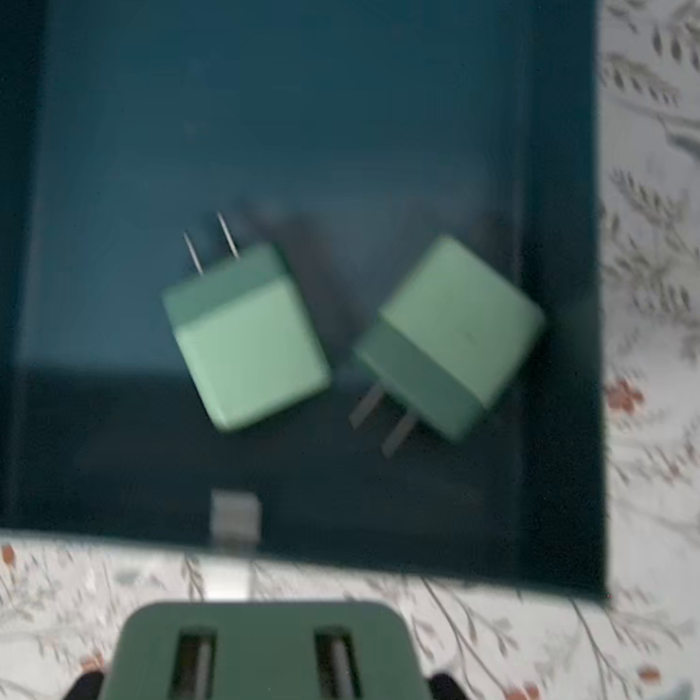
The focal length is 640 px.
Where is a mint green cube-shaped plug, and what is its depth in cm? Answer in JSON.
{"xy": [247, 341], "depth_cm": 19.4}
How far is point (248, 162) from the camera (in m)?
0.226
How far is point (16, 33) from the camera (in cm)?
21.7
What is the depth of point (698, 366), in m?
0.273
